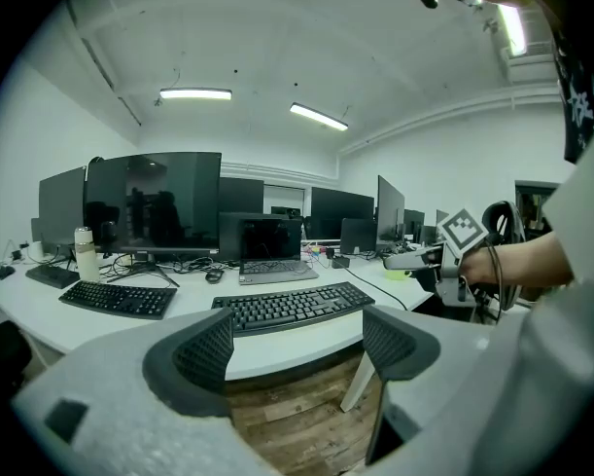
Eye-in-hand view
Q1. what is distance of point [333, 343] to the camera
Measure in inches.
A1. 10.1 in

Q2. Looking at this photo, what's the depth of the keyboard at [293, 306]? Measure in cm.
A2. 35.8 cm

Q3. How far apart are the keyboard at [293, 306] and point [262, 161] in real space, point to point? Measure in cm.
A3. 365.9 cm

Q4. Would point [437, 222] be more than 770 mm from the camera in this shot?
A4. Yep

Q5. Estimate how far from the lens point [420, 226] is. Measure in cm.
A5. 145.3 cm

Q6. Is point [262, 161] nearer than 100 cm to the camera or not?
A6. Nope

